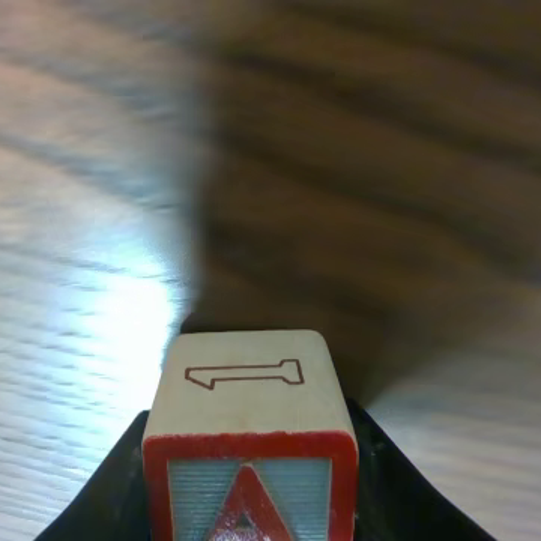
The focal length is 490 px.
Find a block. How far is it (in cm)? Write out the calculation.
Pixel: (250, 453)
Endpoints: (145, 435), (353, 435)
Span in the image = 353 − 145 = 208 px
True span ≈ 3.0 cm
Depth = focal length × true span / span in the image = 490 × 3.0 / 208 = 7.1 cm
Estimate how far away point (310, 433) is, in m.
0.068
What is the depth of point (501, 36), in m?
0.071
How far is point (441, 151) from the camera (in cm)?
7.8
